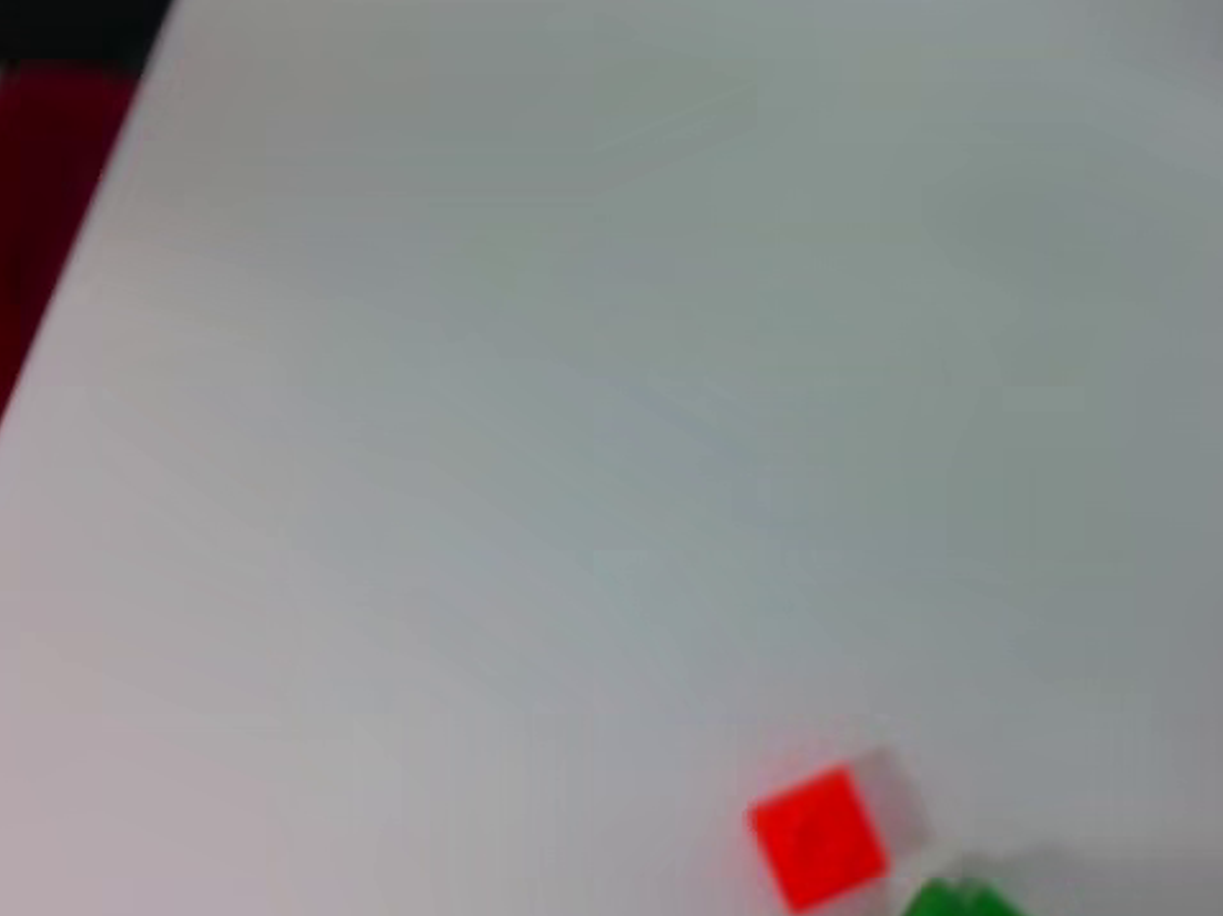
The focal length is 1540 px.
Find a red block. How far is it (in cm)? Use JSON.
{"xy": [817, 832], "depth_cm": 21.7}
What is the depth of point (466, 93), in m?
0.250
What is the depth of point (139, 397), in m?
0.236
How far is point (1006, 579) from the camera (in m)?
0.235
